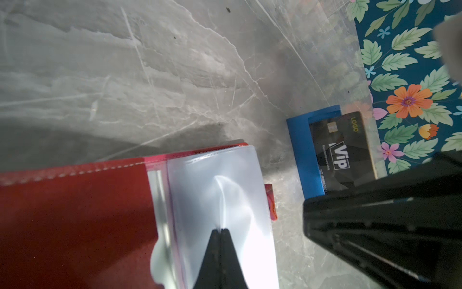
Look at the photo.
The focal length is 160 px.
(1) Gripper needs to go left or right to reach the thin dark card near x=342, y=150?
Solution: Right
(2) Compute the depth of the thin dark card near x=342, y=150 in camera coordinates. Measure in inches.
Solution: 7.4 inches
